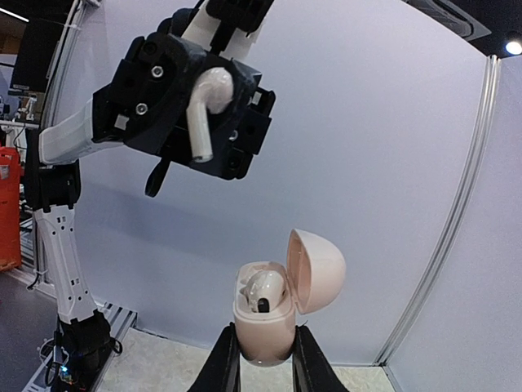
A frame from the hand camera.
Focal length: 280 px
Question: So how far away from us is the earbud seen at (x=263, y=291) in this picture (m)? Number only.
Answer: 0.084

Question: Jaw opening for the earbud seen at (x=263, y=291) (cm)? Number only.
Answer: 1.3

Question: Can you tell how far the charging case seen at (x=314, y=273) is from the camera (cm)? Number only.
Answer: 7.9

